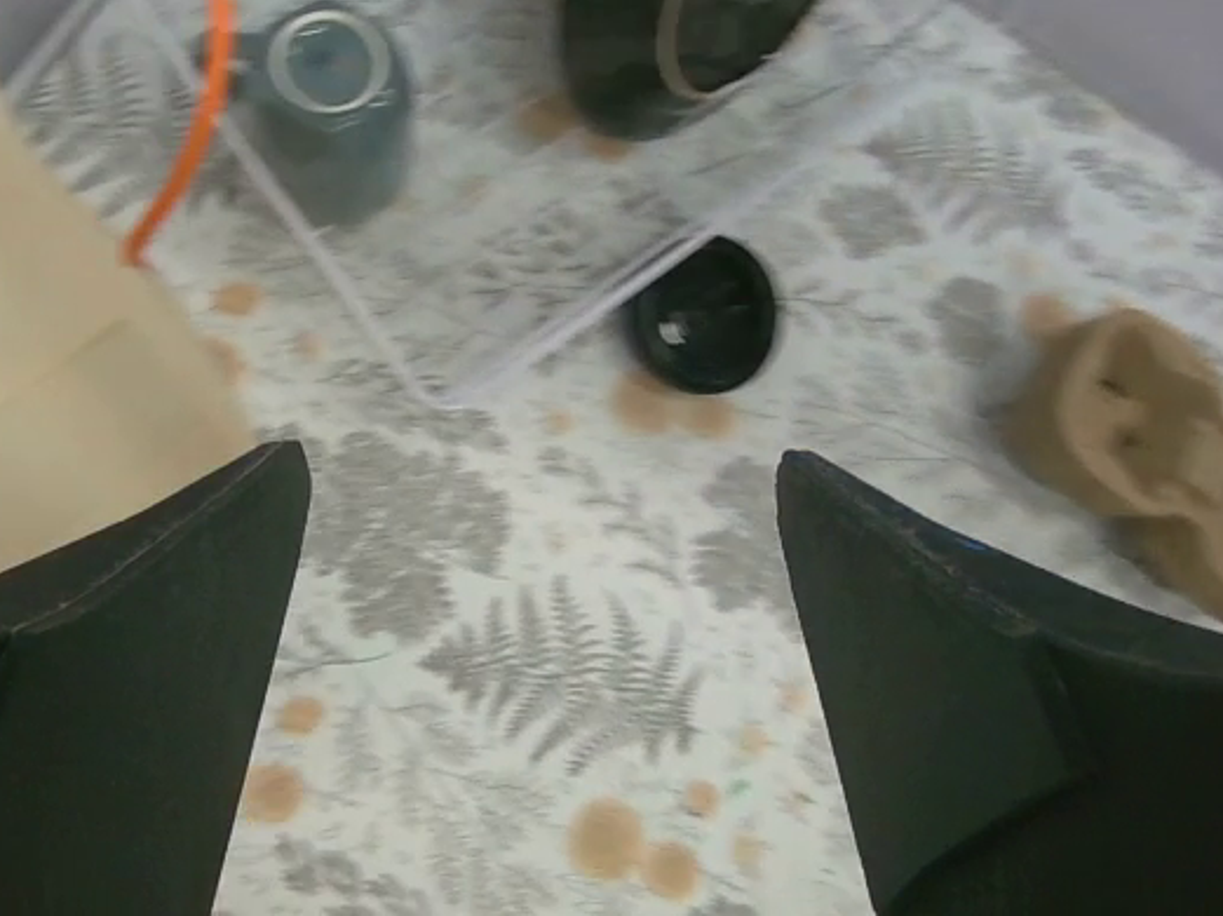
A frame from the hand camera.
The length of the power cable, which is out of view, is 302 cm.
> From where this photo was taken, how far away is the brown two-cup carrier at (1165, 468), in mm? Answer in JSON.
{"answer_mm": 530}
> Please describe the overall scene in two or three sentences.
Two dark gripper fingers reach in from the lower corners over a pale surface printed with grey ferns, leaves and orange-tan spots. Beyond them lie a round black object, a grey-green vessel, a dark vessel, a brown moulded item and a beige object. An orange strip and a transparent item with pale edges are also visible.
> Ignore everything else; how wide is the loose black lid at (705, 308), in mm? Answer in JSON.
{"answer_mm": 91}
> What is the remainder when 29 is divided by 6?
The remainder is 5.
> depth check: the grey-green mug at (336, 106) vs the loose black lid at (705, 308), which is farther
Answer in JSON.
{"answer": "loose black lid"}
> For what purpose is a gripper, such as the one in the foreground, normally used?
Grasping and holding objects.
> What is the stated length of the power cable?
The stated length of the power cable is 302 cm.
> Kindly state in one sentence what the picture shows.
The picture shows an open dark gripper above a leaf-patterned surface with several household objects around it.
